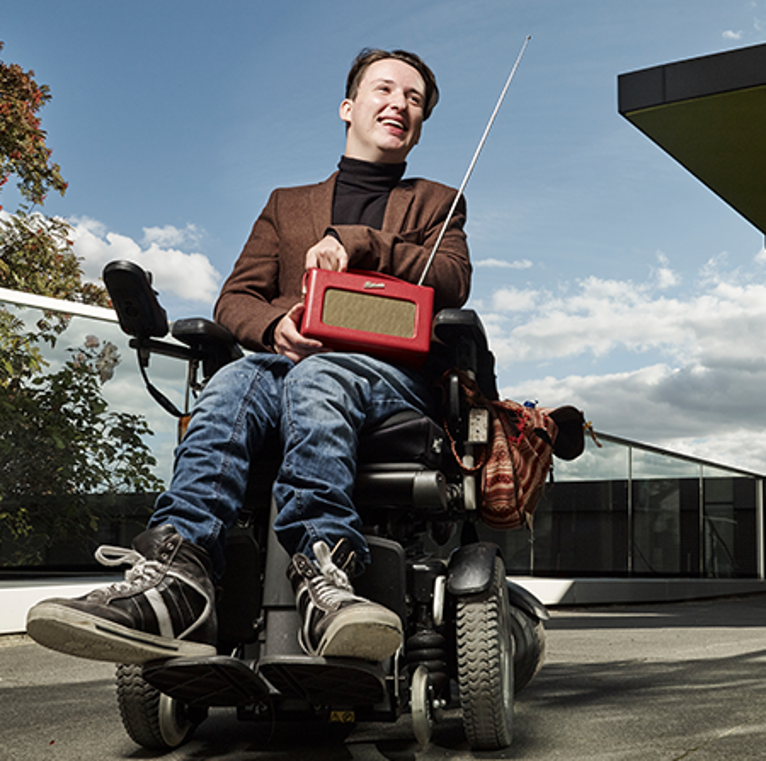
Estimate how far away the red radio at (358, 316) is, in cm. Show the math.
Edges: (303, 300), (432, 327)
Actual size ≈ 29.9 cm
Size in pixels = sqrt((432 - 303)^2 + (327 - 300)^2) = 132 px
Focal length ≈ 860 px
Distance from the camera = focal length * actual size / size in pixels = 860 * 29.9 / 132 = 194.8 cm
